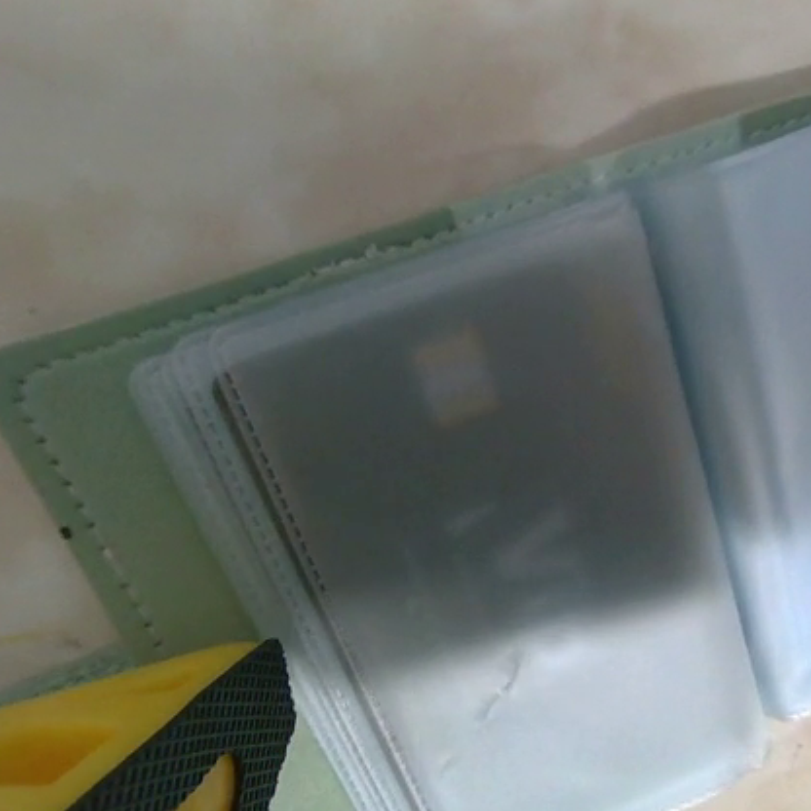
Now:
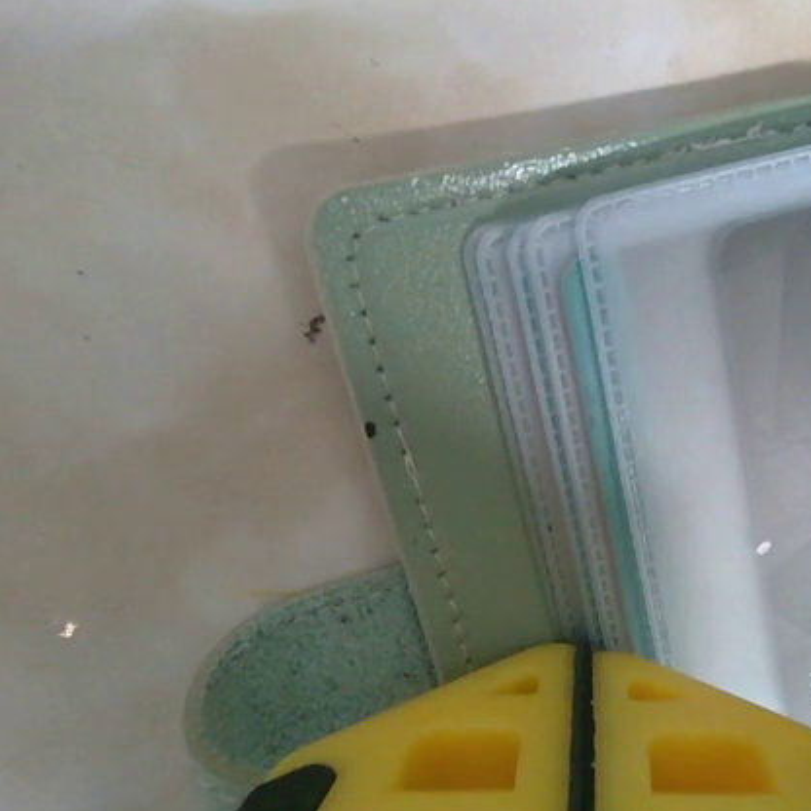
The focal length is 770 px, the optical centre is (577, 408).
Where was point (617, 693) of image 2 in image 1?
moved
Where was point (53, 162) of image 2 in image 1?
out of view
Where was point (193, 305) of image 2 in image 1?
out of view
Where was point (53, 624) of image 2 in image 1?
out of view
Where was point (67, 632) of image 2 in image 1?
out of view
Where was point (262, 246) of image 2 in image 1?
out of view
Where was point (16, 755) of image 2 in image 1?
out of view
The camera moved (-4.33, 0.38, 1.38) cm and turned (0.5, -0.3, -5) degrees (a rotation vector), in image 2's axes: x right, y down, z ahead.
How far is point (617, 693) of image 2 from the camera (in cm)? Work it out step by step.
Match in image 1: it moved, so can't triangulate
Depth by eye ≈ 7.8 cm
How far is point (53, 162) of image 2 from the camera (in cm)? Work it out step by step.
Match in image 1: out of view, so can't triangulate
Depth by eye ≈ 6.7 cm
